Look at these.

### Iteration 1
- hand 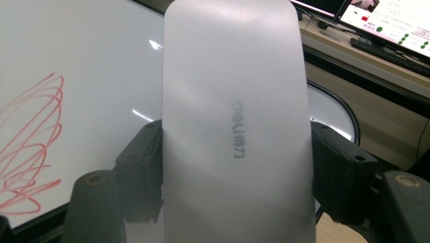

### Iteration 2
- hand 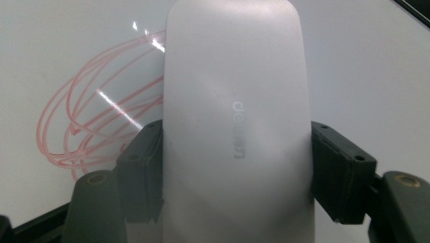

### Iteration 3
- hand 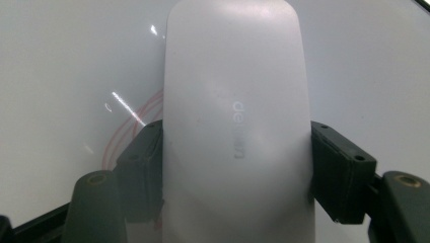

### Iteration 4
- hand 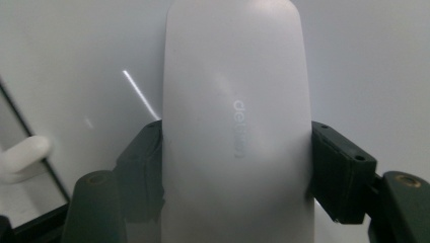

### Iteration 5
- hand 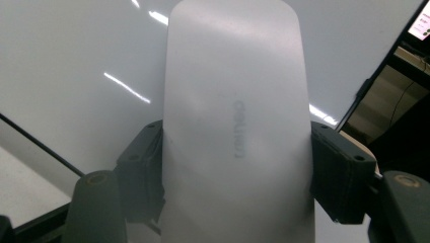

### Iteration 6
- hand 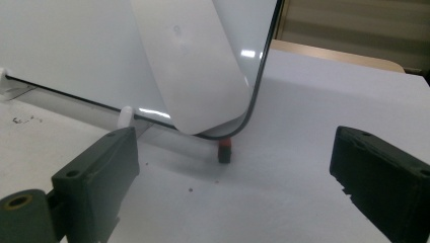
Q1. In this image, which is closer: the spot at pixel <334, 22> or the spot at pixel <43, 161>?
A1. The spot at pixel <43, 161> is in front.

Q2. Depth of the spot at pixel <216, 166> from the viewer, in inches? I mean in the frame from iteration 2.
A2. Roughly 3.2 inches from the viewpoint.

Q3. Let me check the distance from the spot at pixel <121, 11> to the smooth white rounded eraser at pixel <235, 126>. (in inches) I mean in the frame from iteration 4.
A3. Best guess: 3.9 inches.

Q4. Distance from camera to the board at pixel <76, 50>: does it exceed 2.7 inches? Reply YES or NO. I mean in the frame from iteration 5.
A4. YES.

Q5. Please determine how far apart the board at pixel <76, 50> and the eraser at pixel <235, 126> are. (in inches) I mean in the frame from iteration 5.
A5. roughly 4.8 inches

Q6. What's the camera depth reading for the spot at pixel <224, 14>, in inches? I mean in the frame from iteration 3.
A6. Its depth is about 3.8 inches.

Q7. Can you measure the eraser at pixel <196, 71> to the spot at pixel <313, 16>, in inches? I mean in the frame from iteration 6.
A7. I'd say 57.0 inches.

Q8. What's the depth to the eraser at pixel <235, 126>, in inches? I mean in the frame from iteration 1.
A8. Maybe 3.3 inches.

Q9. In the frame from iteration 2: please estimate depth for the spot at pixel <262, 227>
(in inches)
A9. Maybe 3.2 inches.

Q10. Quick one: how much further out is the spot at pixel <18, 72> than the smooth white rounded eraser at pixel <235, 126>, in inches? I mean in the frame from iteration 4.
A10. Looks like 1.4 inches.

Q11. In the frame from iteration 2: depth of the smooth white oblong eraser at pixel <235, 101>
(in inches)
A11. 3.4 inches from the camera.

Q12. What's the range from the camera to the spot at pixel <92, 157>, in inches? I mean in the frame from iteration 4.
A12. Roughly 4.5 inches.

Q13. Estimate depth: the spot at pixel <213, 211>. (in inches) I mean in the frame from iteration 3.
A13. About 3.2 inches.

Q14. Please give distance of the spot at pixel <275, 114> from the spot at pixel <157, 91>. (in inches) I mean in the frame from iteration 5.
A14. Looks like 3.1 inches.

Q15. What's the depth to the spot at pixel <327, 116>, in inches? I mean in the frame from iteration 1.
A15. About 5.2 inches.

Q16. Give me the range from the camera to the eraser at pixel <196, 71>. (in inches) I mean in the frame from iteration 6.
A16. Somewhere near 6.2 inches.

